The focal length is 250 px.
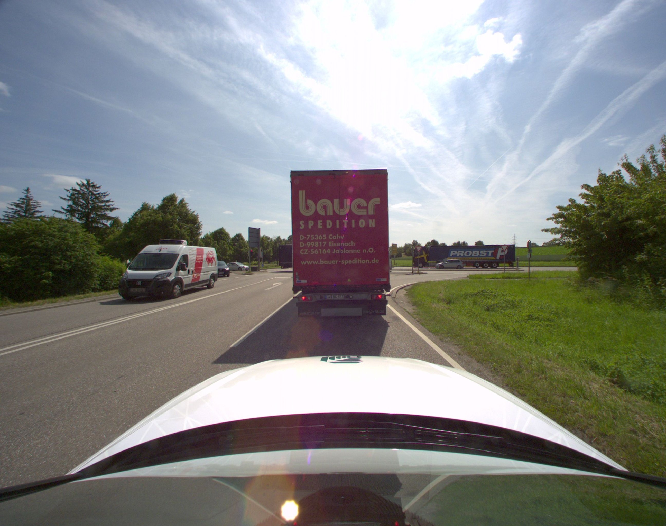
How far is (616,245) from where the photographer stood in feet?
33.0

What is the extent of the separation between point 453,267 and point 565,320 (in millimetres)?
36249

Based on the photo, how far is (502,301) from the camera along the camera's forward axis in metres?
9.25

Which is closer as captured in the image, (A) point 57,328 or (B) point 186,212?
(A) point 57,328

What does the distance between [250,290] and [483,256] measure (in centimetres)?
4193

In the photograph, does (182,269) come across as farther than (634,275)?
Yes

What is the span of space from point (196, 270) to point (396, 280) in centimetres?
1375

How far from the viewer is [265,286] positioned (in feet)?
51.6

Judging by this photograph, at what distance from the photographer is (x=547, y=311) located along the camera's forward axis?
7.44 m

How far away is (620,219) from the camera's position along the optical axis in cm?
974

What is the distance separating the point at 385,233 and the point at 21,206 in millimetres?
69756

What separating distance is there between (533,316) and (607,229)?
6.09m

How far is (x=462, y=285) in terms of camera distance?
14.8 m

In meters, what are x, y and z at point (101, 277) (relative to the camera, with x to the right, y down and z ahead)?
(-16.09, 1.05, 16.96)

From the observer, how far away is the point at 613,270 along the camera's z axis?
8.57 meters

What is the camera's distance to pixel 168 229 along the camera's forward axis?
28.1 metres

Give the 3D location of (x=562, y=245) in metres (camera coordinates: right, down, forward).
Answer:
(10.24, -0.73, 11.37)

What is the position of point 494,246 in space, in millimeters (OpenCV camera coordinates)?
(26621, -2492, 42357)

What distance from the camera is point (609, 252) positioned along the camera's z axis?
10.2 metres

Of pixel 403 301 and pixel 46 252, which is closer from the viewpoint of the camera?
pixel 403 301

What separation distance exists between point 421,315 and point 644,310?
5984 mm

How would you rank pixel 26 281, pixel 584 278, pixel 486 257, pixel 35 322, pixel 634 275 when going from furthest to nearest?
pixel 486 257 → pixel 26 281 → pixel 584 278 → pixel 634 275 → pixel 35 322

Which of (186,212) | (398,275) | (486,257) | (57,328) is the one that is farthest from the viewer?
(486,257)
